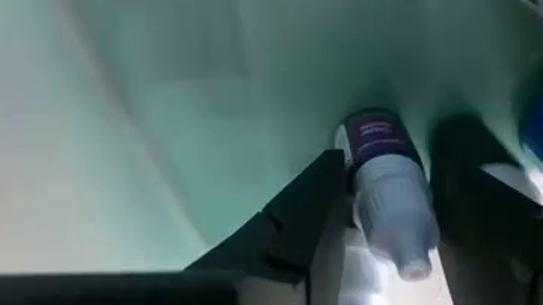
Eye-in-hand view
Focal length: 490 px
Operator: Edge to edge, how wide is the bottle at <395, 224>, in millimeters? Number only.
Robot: 15
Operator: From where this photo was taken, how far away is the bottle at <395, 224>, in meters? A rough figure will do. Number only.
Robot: 0.09
